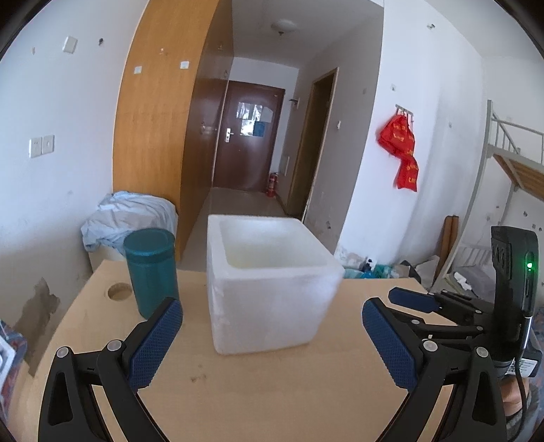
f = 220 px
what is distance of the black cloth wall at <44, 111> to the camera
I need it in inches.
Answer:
not visible
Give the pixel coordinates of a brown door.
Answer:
<249, 139>
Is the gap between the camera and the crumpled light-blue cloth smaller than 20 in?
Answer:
no
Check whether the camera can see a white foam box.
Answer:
yes
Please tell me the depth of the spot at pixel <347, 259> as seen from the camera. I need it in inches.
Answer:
70.8 in
